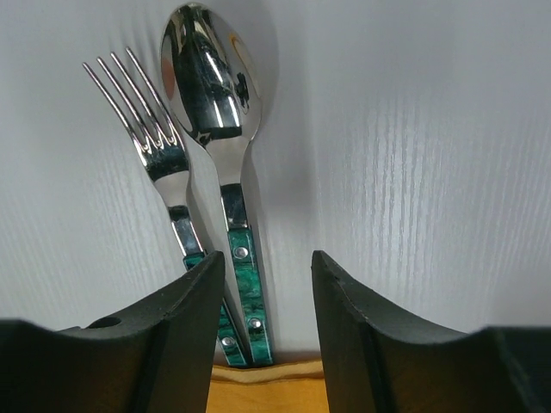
Q: In the picture, is moving to the fork @ (161, 152) from the centre a move away from or towards the left edge?
A: Towards.
Q: If the robot was trying to centre the fork @ (161, 152), did its aim overshoot to the left?
A: No.
